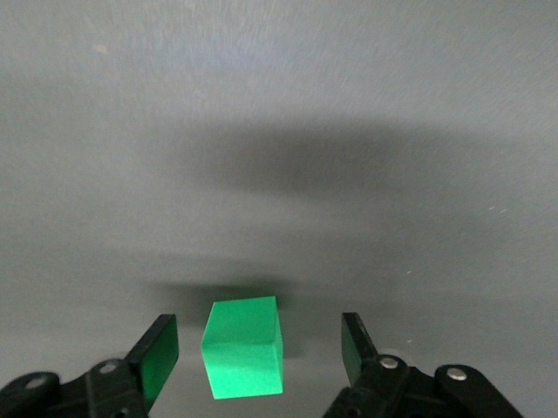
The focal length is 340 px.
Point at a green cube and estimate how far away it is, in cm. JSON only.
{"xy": [244, 347], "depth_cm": 15.0}
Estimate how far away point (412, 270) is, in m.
0.172
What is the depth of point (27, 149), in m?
0.154
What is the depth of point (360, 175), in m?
0.156
